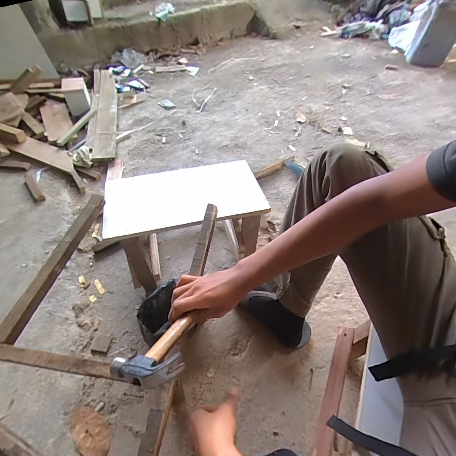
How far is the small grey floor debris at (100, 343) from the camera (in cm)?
69.7
